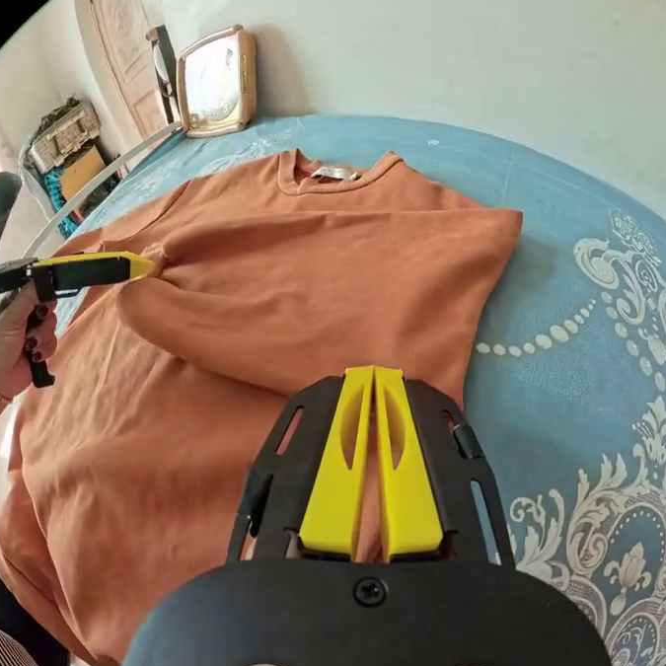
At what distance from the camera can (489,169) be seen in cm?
43.5

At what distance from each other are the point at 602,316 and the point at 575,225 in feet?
0.644

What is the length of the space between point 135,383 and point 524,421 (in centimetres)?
44.0

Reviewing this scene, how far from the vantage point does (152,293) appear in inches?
11.69

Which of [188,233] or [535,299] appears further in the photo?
[188,233]

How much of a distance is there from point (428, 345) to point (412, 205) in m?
0.249

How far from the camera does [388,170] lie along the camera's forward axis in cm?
41.2

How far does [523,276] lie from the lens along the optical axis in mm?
288

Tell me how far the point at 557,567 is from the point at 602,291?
0.338 metres

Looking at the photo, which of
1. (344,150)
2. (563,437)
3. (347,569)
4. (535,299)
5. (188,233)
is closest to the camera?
(347,569)

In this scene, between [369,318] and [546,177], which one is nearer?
[369,318]

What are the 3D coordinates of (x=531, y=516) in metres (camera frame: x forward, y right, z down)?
(0.150, 0.157, 0.143)

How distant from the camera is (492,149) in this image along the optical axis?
0.482 m

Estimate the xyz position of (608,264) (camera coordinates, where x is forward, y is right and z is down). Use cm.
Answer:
(27.7, 39.9, -12.4)

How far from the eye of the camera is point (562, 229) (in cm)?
32.6

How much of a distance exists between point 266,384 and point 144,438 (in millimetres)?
158

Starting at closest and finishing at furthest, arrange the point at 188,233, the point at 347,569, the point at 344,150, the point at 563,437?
the point at 347,569 → the point at 563,437 → the point at 188,233 → the point at 344,150

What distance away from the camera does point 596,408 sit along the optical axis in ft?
0.597

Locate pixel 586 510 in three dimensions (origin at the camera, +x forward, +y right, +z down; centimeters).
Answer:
(13.5, 21.4, 14.3)

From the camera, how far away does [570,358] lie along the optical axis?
0.715ft

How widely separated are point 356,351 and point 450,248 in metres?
0.160

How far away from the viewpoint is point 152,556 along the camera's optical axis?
0.182 m

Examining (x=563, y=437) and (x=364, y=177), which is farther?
(x=364, y=177)
